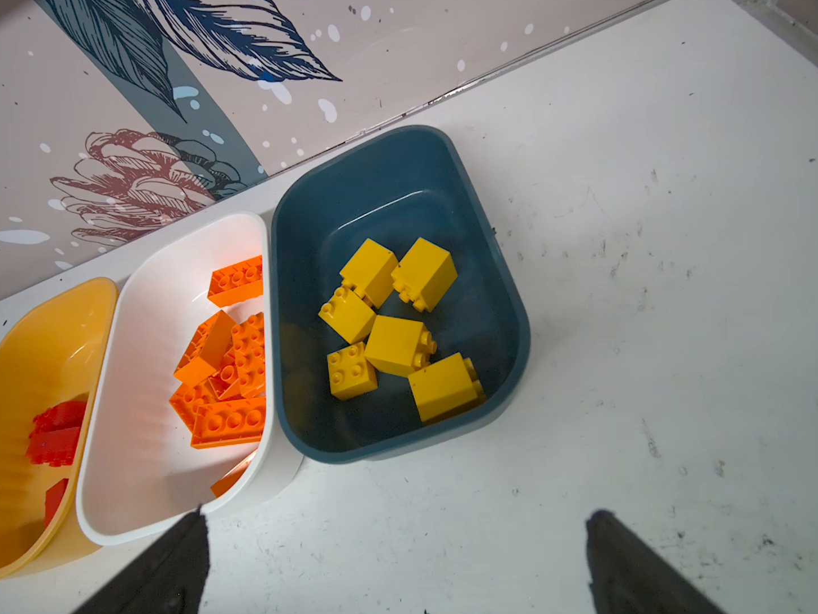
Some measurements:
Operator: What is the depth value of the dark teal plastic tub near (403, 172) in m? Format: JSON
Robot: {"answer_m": 0.351}
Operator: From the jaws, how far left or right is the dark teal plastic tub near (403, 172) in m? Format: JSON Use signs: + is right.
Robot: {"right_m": 0.009}
